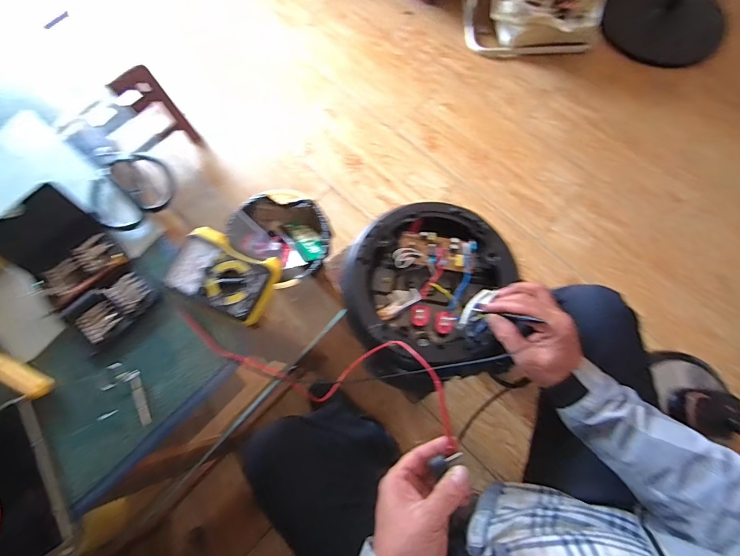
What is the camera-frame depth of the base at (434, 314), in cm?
54.5
